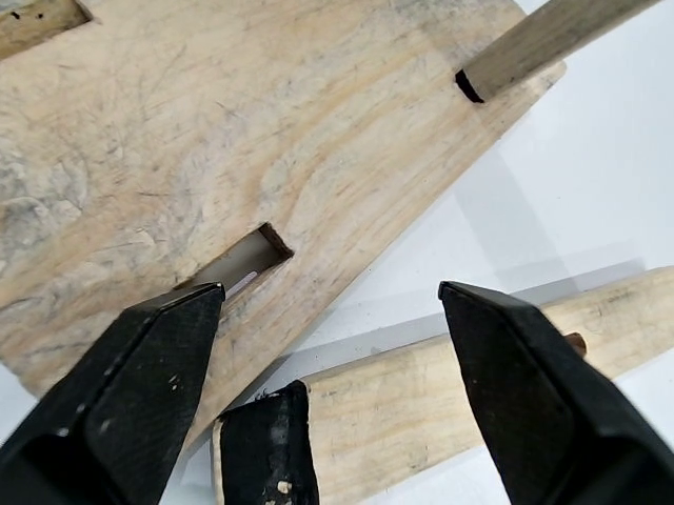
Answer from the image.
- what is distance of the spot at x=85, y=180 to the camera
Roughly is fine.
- 9 centimetres
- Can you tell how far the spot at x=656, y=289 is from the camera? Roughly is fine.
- 15 centimetres
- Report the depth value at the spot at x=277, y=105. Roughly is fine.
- 11 centimetres
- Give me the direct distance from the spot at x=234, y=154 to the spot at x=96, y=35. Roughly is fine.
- 5 centimetres
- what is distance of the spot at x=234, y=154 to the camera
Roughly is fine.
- 11 centimetres
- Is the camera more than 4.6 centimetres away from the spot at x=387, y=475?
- yes
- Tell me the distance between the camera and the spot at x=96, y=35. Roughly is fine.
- 10 centimetres
